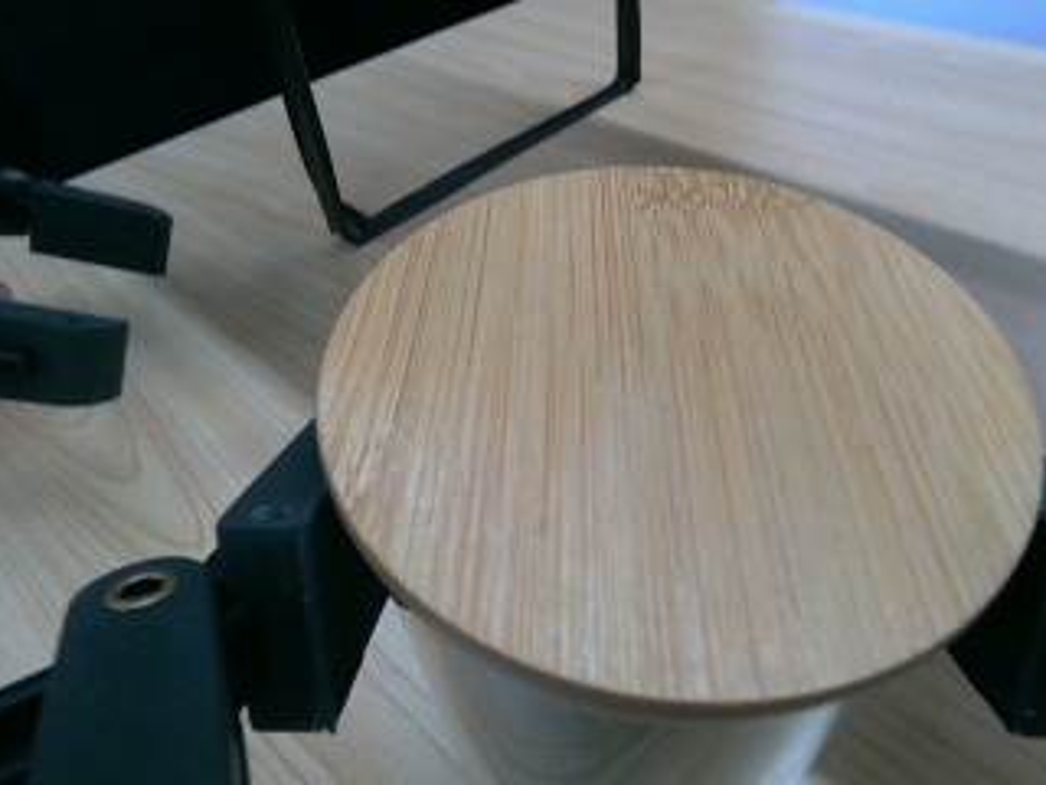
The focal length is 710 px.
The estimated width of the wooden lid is 0.055 metres.
